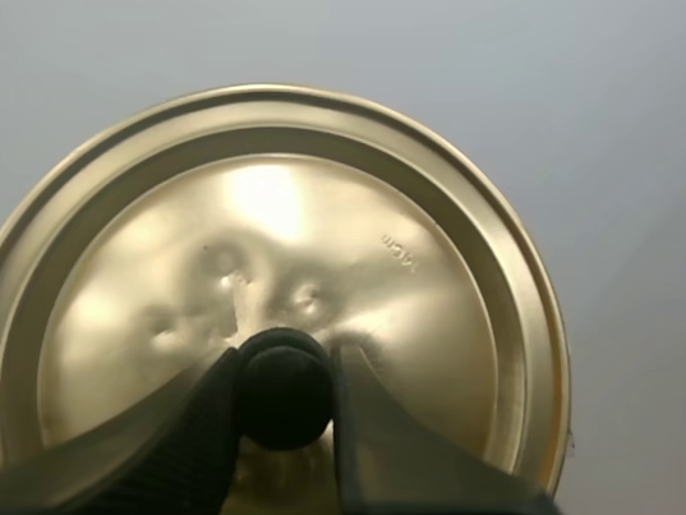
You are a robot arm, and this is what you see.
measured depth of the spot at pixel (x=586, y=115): 436 millimetres
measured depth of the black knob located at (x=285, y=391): 116 millimetres
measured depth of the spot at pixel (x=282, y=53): 391 millimetres
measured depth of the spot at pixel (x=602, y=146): 444 millimetres
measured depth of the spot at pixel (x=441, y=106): 412 millimetres
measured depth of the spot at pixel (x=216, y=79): 388 millimetres
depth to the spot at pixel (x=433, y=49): 407 millimetres
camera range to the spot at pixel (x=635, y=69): 438 millimetres
